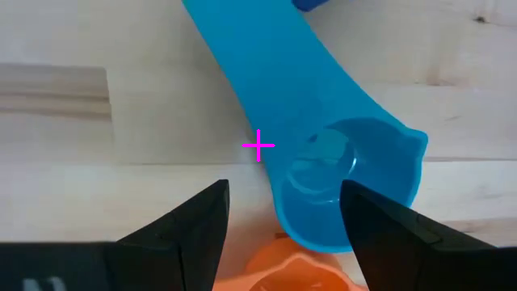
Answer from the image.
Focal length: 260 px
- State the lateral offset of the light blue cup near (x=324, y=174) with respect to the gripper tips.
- 2.4 centimetres right
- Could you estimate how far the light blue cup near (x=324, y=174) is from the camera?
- 14.3 centimetres
